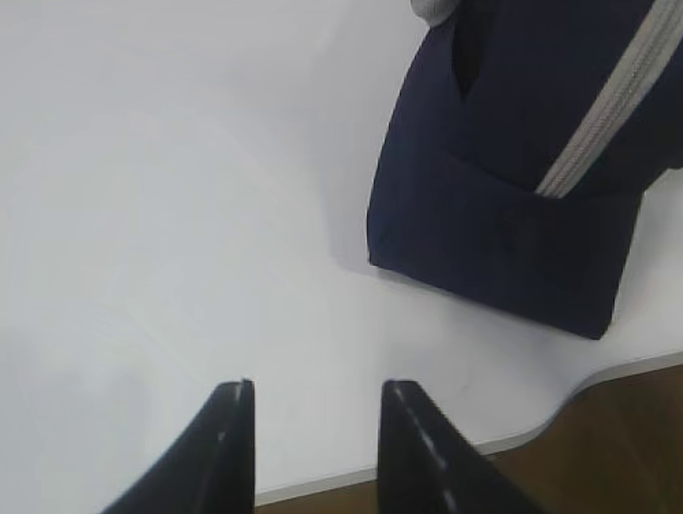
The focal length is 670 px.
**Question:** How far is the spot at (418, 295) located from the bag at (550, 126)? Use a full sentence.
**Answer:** The 3D distance between the spot at (418, 295) and the bag at (550, 126) comes to 14.5 cm.

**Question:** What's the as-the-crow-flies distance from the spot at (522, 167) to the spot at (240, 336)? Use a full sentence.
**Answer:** The spot at (522, 167) and the spot at (240, 336) sit about 18.5 cm from each other.

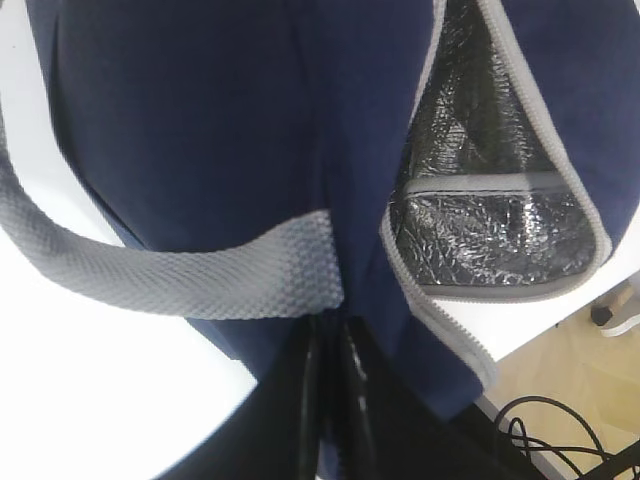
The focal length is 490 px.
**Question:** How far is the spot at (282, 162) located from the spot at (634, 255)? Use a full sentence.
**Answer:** The 3D distance between the spot at (282, 162) and the spot at (634, 255) comes to 39.7 cm.

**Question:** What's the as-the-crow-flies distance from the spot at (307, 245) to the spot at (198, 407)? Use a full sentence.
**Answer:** The spot at (307, 245) and the spot at (198, 407) sit about 22.8 cm from each other.

